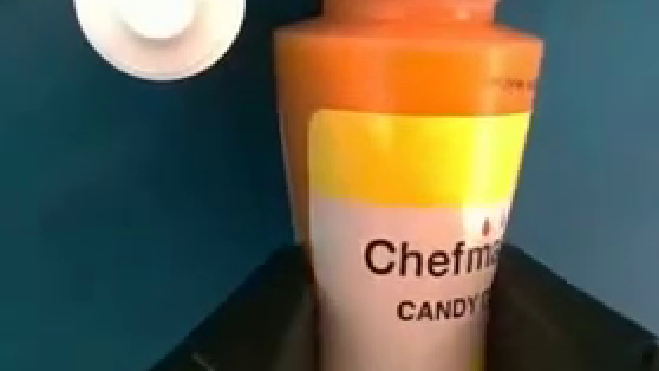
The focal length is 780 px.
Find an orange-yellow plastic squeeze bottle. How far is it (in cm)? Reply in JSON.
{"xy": [405, 76], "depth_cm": 8.2}
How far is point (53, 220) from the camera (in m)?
0.116
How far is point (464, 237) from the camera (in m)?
0.088
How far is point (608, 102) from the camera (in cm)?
13.1
